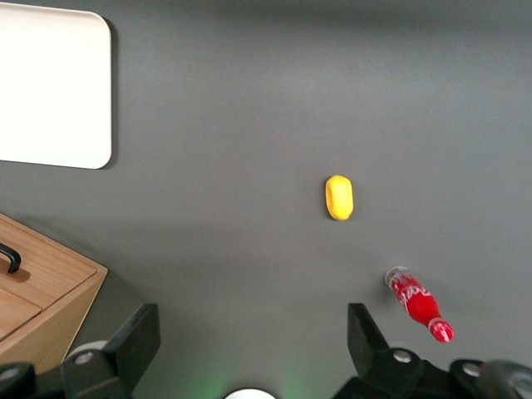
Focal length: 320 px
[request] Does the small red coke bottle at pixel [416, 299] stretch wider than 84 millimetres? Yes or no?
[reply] No
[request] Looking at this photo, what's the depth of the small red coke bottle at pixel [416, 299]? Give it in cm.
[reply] 52.1 centimetres
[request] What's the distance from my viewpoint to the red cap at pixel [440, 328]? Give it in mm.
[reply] 460 millimetres
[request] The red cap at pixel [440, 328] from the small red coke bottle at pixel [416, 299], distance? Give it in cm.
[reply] 6.6 centimetres
